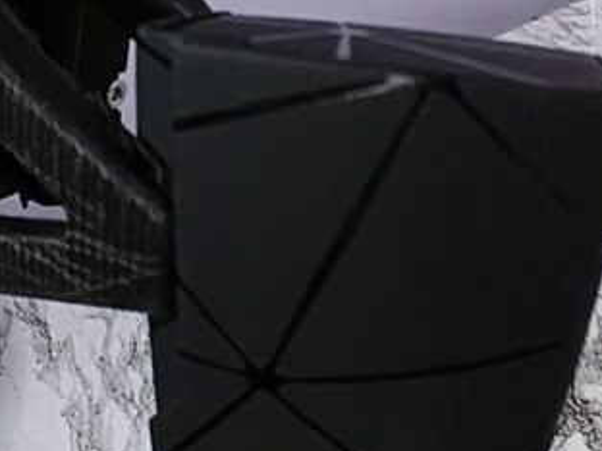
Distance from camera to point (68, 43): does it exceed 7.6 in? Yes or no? No
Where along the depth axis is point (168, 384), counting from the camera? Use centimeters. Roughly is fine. Approx. 8 cm
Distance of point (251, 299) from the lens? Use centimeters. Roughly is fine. Approx. 7 cm
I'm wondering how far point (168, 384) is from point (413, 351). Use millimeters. Approx. 33 mm
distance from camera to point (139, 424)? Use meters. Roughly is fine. Approx. 0.44 m
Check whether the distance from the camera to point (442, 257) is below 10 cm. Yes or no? Yes
